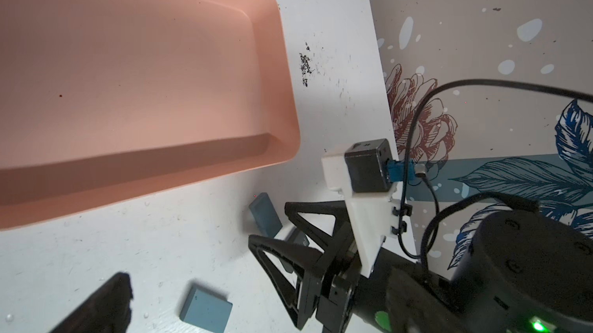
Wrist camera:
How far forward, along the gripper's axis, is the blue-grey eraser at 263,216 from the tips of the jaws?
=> 16 centimeters
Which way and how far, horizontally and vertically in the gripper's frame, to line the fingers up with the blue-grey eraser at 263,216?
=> right by 1 centimeter; down by 12 centimeters
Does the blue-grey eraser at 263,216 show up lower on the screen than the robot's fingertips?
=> no
